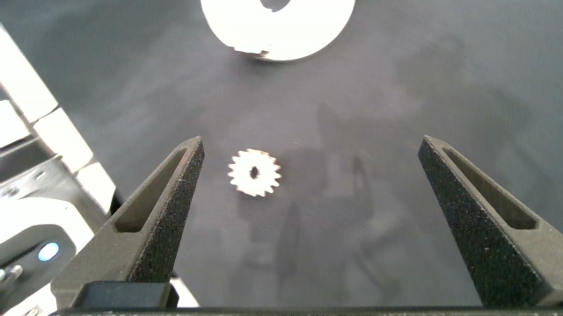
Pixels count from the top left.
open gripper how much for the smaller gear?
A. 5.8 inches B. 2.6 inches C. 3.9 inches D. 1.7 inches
D
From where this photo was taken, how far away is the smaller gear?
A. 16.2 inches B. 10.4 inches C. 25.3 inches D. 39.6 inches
B
